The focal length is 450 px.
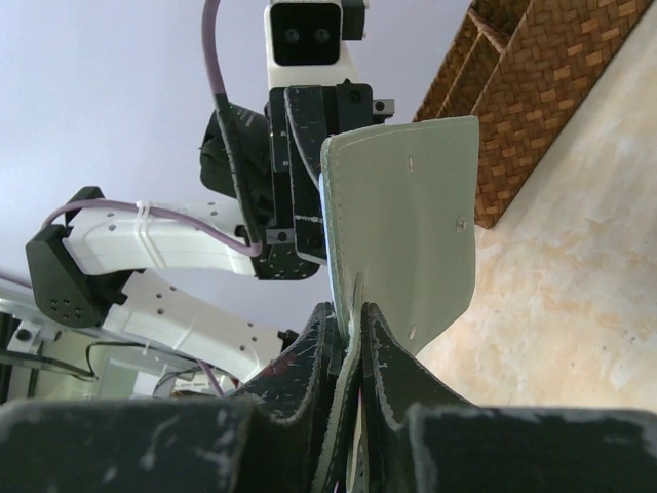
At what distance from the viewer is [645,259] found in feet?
0.77

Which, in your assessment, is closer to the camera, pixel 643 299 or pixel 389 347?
pixel 389 347

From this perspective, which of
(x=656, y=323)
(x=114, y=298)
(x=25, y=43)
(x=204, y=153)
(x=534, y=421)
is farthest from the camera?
(x=25, y=43)

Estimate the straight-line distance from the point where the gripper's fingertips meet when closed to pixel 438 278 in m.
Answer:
0.06

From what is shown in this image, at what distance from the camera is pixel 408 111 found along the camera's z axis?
2.415ft

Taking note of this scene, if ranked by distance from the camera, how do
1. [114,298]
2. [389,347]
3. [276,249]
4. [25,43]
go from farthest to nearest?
[25,43]
[114,298]
[276,249]
[389,347]

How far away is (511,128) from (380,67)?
1.326 feet

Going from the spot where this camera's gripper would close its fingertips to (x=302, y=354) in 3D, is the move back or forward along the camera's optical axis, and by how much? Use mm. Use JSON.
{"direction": "back", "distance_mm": 52}

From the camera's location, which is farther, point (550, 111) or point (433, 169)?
point (550, 111)

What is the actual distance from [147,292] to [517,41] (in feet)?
1.43

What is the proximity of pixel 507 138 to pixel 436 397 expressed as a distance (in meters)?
0.34

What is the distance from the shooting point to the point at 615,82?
12.24 inches

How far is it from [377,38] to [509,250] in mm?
464

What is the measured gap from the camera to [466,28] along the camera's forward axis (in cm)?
48.1

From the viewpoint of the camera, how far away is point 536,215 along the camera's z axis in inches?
14.02

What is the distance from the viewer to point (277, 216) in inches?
11.42

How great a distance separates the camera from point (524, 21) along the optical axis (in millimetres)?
312

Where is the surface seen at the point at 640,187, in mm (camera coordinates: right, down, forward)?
(190, -36, 254)

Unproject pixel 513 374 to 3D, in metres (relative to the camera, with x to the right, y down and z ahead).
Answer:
(0.138, 0.095, 0.318)

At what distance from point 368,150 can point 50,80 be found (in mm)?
794

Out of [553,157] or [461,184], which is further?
[553,157]

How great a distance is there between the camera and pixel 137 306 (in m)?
0.49

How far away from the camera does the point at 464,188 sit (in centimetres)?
19.3

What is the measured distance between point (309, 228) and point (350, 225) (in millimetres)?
143

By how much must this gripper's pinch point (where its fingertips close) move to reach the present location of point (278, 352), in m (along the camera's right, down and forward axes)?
(-0.068, 0.109, 0.402)

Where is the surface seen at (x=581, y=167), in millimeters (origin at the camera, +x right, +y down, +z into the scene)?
(190, -59, 318)

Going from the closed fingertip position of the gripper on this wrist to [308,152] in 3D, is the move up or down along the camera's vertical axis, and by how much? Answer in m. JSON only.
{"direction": "up", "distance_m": 0.074}
